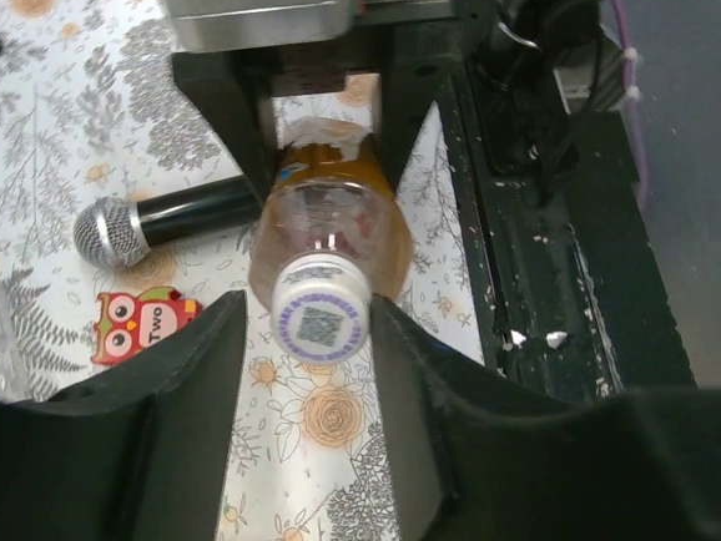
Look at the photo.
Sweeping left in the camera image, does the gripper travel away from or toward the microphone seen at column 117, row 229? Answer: Toward
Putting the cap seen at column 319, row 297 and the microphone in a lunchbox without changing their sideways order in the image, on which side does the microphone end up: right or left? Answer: Left
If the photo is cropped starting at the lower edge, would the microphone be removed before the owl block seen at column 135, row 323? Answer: No
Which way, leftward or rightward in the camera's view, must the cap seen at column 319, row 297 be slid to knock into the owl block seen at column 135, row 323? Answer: Leftward
